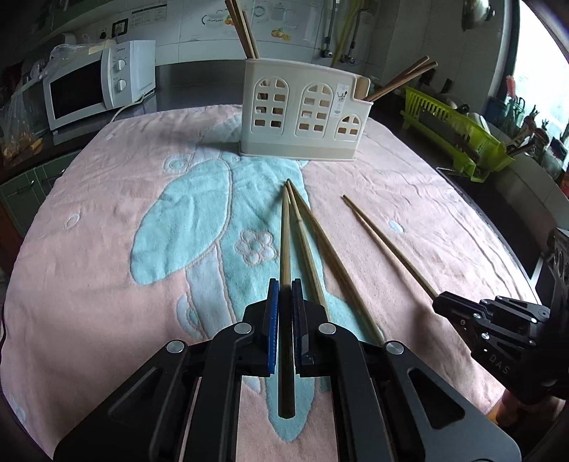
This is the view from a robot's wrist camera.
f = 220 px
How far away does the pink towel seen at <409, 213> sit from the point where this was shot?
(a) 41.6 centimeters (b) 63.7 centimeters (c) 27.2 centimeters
c
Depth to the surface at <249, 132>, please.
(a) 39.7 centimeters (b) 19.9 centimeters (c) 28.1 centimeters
c
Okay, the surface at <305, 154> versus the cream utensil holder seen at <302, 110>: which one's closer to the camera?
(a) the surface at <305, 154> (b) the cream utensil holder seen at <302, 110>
b
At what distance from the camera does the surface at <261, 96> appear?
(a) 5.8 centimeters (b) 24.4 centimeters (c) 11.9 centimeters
b
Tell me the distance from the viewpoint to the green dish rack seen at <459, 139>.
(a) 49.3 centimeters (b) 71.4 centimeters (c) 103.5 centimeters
a
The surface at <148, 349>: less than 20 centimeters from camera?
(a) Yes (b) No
a
